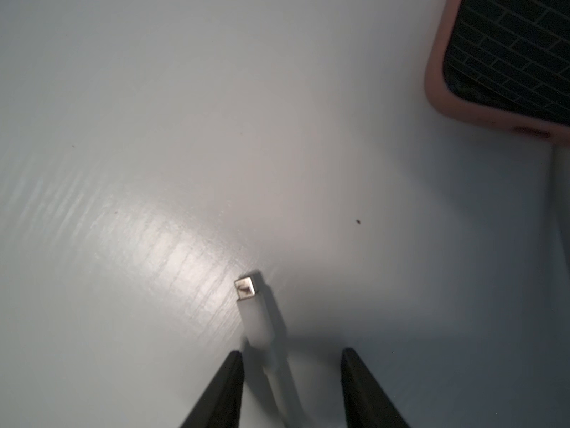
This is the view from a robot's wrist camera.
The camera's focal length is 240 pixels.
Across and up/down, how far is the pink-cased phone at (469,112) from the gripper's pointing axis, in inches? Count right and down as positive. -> 2.5, -3.2
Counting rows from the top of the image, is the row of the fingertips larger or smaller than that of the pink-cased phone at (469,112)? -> larger
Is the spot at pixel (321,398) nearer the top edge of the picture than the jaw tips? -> no
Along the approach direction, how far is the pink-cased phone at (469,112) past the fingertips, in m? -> 0.027
